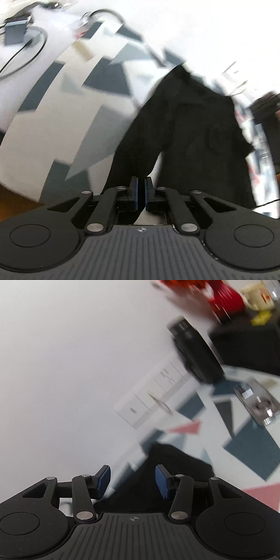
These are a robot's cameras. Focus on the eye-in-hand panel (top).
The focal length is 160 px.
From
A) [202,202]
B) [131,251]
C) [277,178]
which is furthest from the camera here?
[277,178]

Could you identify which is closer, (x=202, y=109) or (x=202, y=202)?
(x=202, y=202)

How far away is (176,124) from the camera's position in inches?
13.63

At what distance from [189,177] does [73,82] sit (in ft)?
0.957

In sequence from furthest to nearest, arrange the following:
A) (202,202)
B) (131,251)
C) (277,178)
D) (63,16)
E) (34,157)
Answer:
(277,178) → (63,16) → (34,157) → (202,202) → (131,251)

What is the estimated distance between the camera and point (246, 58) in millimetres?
523

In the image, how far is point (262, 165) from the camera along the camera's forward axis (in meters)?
0.550

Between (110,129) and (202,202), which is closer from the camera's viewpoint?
(202,202)

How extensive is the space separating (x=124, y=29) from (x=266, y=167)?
0.834 m

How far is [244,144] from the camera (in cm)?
44.9

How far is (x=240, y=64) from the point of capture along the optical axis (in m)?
0.549

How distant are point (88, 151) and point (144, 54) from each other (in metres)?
0.369

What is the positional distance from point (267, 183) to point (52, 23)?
985 millimetres

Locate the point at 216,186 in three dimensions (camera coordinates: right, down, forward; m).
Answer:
(0.169, 0.103, 0.319)

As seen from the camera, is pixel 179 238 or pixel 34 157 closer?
pixel 179 238

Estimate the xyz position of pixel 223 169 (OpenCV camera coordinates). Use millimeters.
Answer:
(208, 73, 360)

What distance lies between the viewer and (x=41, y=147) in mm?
201

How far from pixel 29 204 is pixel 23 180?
0.032 m

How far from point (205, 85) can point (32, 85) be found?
20.69 inches

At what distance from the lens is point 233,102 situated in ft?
1.816

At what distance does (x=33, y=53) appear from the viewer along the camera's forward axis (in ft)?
0.787

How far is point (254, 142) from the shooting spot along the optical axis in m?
0.597

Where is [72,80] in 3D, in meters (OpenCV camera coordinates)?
(-0.132, -0.117, 0.282)
